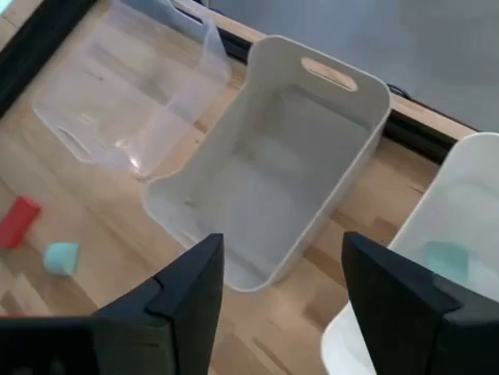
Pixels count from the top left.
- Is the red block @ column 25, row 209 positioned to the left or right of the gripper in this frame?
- Left
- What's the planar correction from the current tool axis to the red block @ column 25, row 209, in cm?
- Left 30.2 centimeters / down 11.9 centimeters
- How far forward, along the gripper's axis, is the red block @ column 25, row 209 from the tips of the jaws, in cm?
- ~29.2 centimeters
